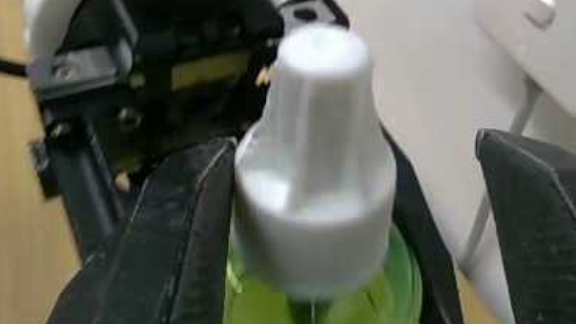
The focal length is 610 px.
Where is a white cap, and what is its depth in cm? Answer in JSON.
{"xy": [316, 162], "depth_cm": 9.2}
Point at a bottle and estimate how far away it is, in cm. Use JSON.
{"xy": [324, 295], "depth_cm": 10.2}
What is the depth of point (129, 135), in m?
0.15
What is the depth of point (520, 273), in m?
0.09
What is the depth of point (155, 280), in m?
0.06
